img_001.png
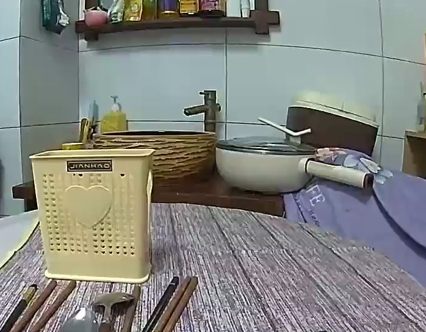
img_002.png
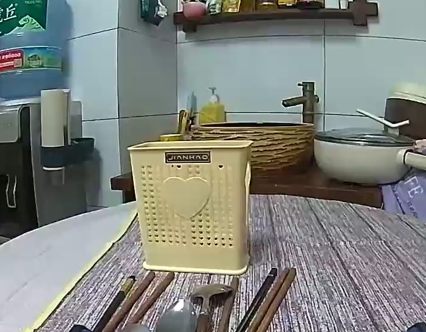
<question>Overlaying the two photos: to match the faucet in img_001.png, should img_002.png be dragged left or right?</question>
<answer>Left</answer>
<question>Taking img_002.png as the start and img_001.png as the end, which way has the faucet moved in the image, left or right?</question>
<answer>Left</answer>
